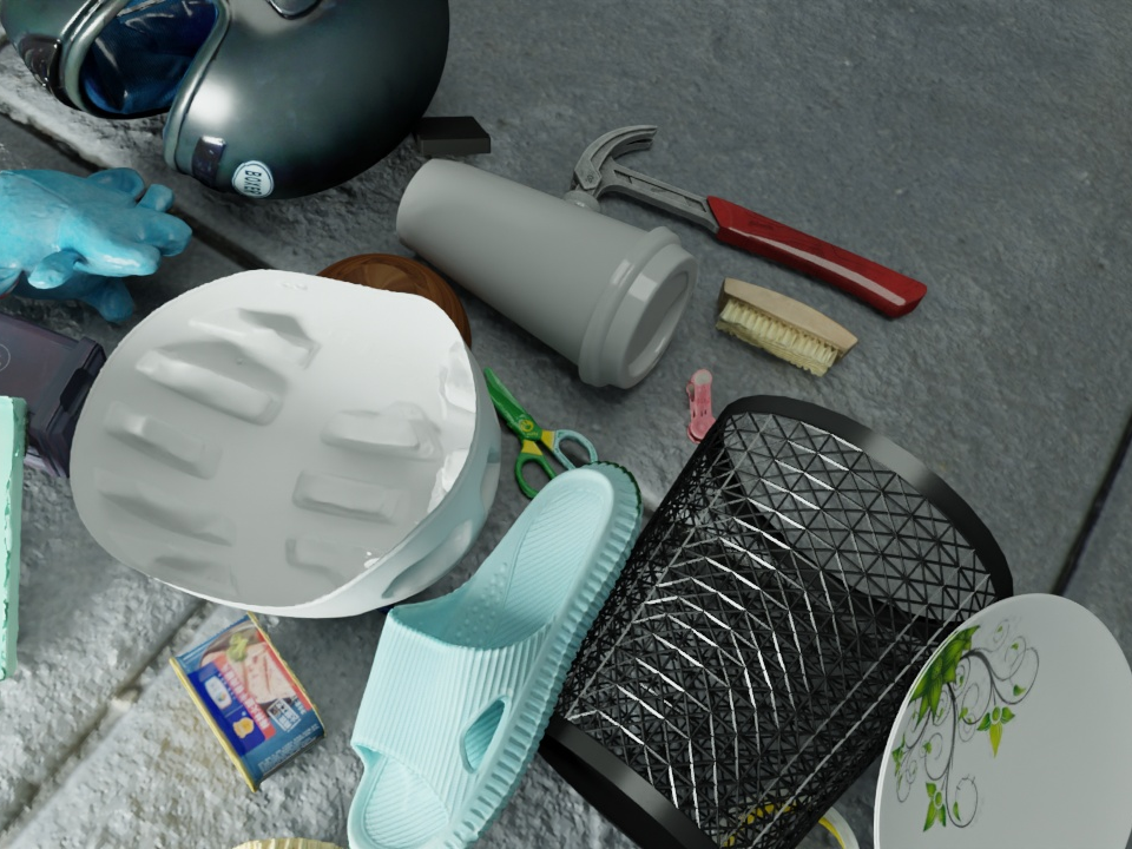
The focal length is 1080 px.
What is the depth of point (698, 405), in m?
0.837
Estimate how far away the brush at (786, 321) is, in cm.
88.0
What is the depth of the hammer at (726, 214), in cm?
93.7
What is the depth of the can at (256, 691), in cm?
69.8
